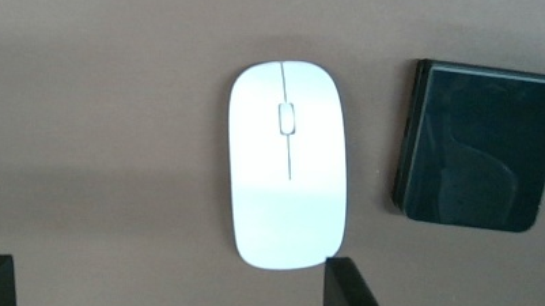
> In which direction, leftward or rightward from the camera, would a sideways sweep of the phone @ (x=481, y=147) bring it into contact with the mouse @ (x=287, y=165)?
Leftward.
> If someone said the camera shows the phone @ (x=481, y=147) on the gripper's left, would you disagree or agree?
Disagree.
